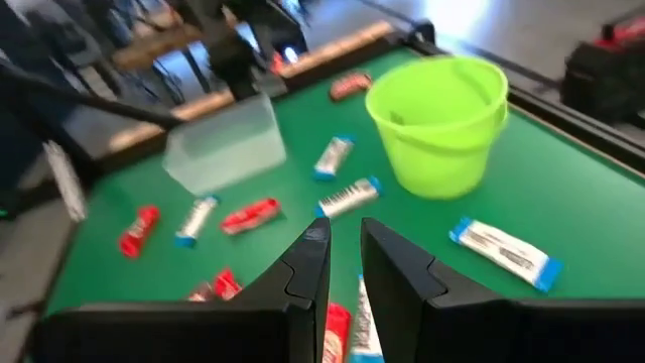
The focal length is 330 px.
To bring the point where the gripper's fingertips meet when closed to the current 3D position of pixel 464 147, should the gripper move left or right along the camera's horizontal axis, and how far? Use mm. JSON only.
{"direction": "right", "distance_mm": 127}

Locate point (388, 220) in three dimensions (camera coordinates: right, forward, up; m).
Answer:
(0.079, 0.384, -0.047)

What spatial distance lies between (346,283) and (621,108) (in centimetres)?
172.3

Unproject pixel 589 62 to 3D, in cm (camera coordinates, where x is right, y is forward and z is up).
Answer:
(107.6, 129.8, 47.6)

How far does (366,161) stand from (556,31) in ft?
8.105

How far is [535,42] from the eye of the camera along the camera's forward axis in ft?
7.016

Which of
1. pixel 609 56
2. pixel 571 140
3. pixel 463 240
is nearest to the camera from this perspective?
pixel 463 240

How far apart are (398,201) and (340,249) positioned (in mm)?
95

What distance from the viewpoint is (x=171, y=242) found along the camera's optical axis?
46.5 cm

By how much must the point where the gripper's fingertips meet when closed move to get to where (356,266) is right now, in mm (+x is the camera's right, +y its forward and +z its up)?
(27, 243, -74)

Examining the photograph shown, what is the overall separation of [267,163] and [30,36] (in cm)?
214.2

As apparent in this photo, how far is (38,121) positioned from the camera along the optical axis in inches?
22.51

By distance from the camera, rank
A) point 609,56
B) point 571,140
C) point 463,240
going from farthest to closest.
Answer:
point 609,56 → point 571,140 → point 463,240

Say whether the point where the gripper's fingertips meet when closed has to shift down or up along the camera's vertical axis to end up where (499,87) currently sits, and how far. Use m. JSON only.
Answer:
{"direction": "up", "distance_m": 0.117}

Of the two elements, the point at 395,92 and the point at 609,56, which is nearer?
the point at 395,92

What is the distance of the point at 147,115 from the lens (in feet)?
2.069

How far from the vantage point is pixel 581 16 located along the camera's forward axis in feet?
7.255

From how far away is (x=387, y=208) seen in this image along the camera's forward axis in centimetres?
39.9

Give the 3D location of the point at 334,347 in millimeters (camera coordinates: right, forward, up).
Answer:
(11, 286, -146)

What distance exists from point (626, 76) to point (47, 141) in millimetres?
1912

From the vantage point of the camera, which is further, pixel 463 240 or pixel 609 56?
pixel 609 56

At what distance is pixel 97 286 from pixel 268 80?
1.596 feet

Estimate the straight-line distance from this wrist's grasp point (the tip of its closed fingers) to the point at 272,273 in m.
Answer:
0.046

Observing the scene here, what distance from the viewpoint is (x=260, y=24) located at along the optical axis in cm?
47.7

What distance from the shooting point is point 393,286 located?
7.6 cm

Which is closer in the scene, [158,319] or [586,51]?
[158,319]

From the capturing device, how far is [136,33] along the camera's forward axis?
159.6 centimetres
